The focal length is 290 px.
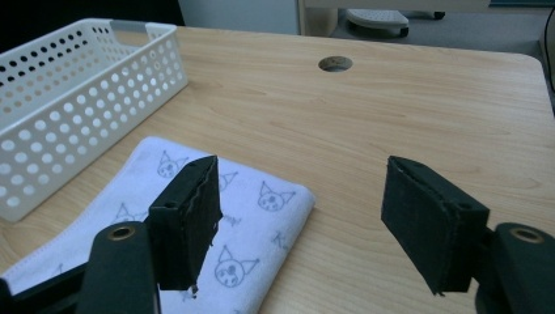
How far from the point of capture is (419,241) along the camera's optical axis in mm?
78

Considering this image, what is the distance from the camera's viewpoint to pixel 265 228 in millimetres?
204

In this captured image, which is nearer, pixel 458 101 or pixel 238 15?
pixel 458 101

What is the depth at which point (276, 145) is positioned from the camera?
1.005 ft

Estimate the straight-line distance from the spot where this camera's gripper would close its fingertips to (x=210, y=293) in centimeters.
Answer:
11.4

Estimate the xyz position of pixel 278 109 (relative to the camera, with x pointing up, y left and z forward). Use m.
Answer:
(0.059, -0.001, 0.354)

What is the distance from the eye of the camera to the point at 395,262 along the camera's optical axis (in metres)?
0.203

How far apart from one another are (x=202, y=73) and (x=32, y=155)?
249 mm

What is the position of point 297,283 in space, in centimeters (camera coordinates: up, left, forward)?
(-9.0, -1.5, 20.1)

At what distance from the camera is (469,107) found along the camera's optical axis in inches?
12.36

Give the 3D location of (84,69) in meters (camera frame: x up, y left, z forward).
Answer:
(0.144, 0.320, 0.469)

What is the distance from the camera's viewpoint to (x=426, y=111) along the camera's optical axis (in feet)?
1.043

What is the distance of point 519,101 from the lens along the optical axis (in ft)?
1.021

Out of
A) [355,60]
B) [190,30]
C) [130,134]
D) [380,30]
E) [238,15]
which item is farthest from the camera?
[380,30]

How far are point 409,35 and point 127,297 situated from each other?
1975 mm

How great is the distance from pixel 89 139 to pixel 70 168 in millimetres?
36

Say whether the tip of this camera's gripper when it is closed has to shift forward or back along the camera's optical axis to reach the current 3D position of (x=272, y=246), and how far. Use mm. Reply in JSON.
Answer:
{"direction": "forward", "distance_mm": 84}

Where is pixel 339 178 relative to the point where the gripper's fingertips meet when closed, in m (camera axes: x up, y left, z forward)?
(-0.014, -0.049, 0.152)

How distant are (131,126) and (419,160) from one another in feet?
1.087

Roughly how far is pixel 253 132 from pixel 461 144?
214 millimetres

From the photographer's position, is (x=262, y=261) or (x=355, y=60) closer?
(x=262, y=261)

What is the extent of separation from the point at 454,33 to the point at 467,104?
1.674 m

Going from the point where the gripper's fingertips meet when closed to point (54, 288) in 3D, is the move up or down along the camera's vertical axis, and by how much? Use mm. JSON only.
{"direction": "down", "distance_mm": 20}

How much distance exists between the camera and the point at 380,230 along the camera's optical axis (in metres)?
0.222

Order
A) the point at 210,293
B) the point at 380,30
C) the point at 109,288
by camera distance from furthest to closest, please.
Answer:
1. the point at 380,30
2. the point at 210,293
3. the point at 109,288

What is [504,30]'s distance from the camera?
158.2cm
